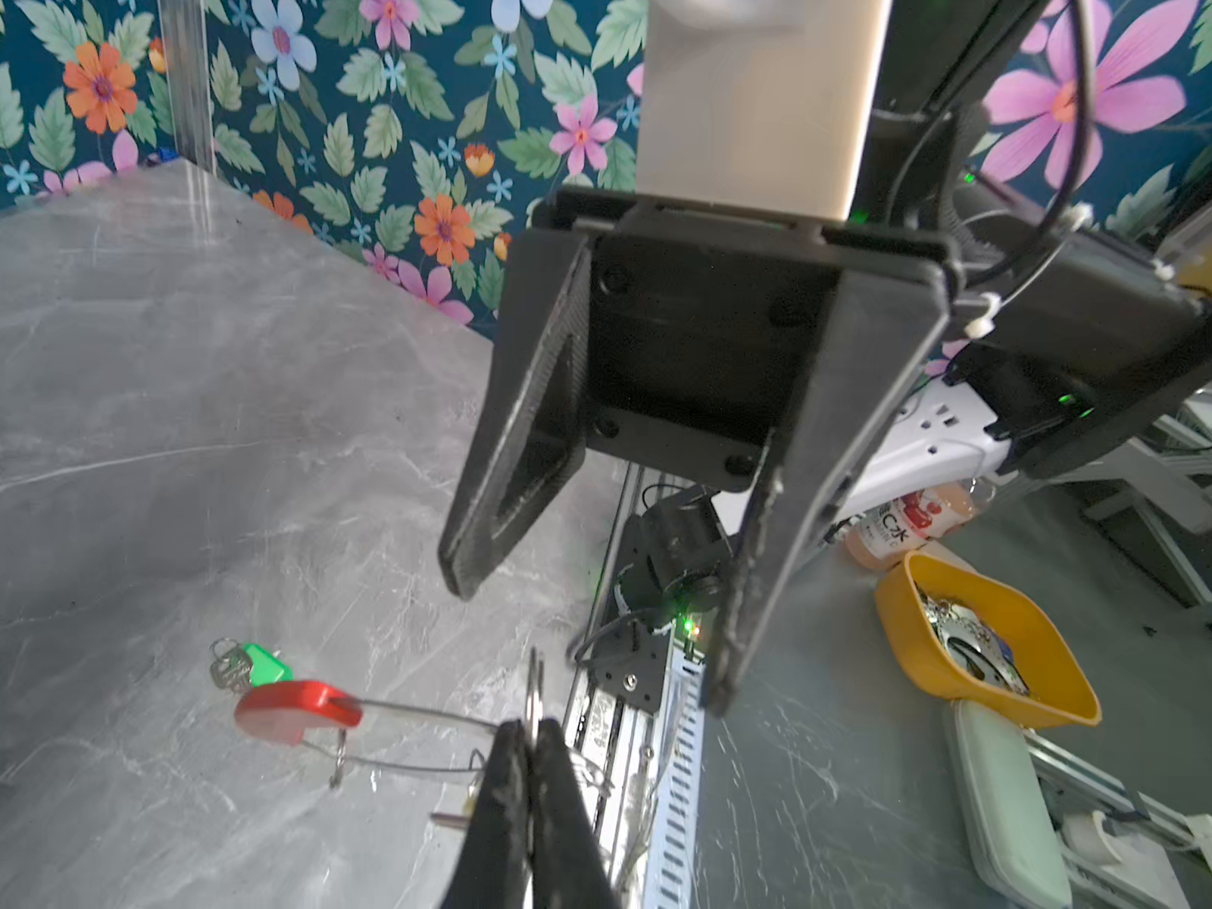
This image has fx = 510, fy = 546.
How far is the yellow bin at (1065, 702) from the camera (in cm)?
59.6
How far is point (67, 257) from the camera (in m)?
0.518
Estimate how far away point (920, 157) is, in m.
0.170
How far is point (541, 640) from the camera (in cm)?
46.9
